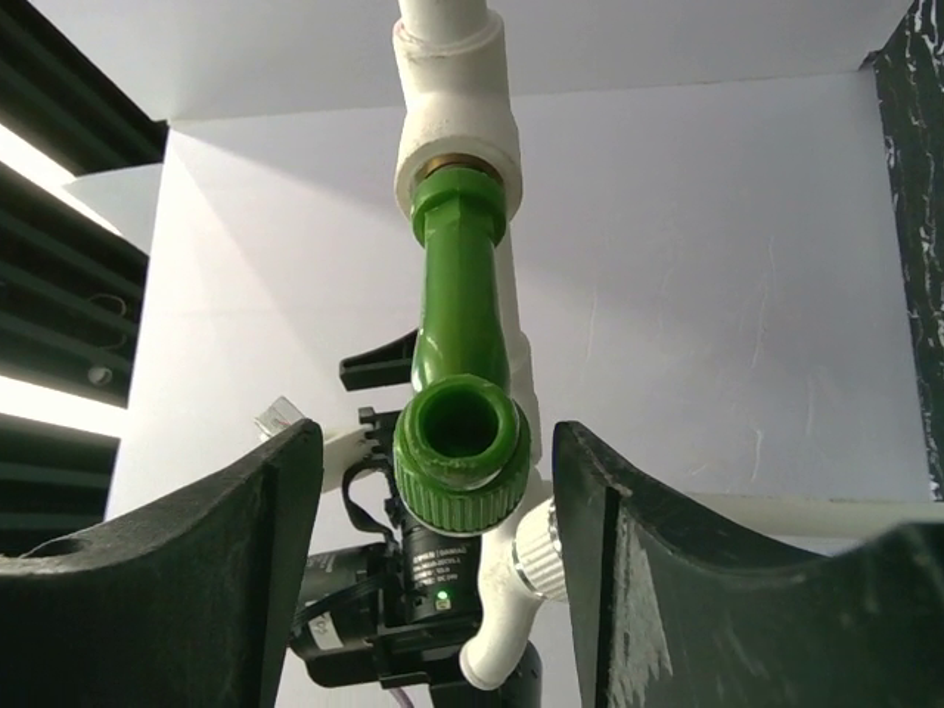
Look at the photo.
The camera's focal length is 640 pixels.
Operator: How big is the sideways gap from the hand to the bright green plastic faucet at (460,435), and which way (mm)? Just the number. Use signs: + is right.
Robot: 6
